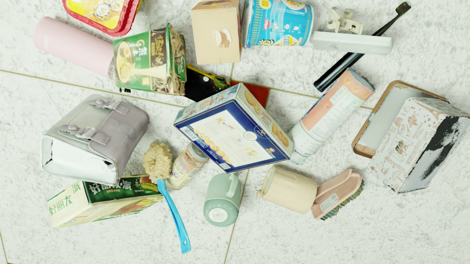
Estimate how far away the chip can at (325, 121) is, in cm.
67.5
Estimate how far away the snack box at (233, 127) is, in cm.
68.5
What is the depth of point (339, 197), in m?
0.75
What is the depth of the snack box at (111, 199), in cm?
73.9
